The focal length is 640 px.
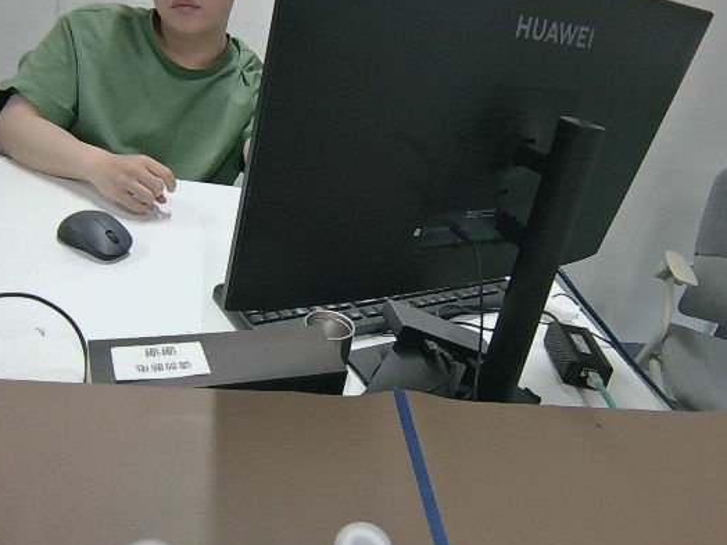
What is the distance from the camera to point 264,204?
0.501 m

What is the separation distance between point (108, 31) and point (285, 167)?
80.0 centimetres

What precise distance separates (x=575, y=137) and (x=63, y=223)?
2.157 feet

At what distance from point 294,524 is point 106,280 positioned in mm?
497

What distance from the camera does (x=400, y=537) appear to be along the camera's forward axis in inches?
16.28

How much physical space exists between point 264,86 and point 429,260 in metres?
0.255

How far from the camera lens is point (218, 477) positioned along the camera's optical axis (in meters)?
0.426

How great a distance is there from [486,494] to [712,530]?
0.173m

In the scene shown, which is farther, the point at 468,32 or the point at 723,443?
the point at 723,443

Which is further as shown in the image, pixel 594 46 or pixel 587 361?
pixel 587 361

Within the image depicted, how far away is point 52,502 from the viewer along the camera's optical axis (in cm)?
38.4

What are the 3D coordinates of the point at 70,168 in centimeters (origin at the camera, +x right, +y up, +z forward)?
(-45.8, 16.3, 99.5)

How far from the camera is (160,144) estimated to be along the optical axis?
3.944ft

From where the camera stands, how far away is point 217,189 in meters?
1.116

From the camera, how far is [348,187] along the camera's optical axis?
20.86 inches

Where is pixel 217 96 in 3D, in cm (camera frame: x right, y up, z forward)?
(-28.0, 33.8, 121.8)

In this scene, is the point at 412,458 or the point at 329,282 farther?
the point at 329,282

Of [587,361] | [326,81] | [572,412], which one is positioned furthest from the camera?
[587,361]

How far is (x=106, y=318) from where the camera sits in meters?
0.727

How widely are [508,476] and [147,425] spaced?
26.5 cm

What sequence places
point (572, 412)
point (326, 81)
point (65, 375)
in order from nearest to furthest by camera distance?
point (326, 81) → point (572, 412) → point (65, 375)

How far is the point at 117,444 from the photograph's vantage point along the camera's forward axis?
43.4cm

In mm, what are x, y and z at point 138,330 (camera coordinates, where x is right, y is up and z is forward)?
(-252, -65, 719)
